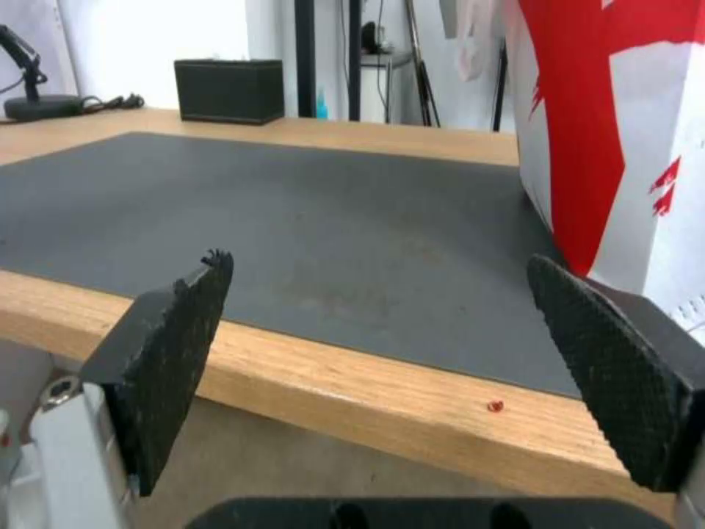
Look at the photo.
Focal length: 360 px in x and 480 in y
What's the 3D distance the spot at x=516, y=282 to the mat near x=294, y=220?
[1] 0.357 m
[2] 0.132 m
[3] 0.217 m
3

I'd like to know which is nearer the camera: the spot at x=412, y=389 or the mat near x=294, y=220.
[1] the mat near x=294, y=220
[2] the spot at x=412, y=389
2

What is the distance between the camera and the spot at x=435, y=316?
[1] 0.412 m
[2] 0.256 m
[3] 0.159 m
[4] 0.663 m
2

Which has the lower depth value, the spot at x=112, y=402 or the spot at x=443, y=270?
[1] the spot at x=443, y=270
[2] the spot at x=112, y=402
2

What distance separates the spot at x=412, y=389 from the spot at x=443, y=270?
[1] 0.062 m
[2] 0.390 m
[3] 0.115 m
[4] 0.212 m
3

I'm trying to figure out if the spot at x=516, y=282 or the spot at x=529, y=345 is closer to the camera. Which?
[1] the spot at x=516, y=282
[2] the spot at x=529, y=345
2

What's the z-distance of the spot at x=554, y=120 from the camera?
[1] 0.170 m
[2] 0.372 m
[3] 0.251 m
3

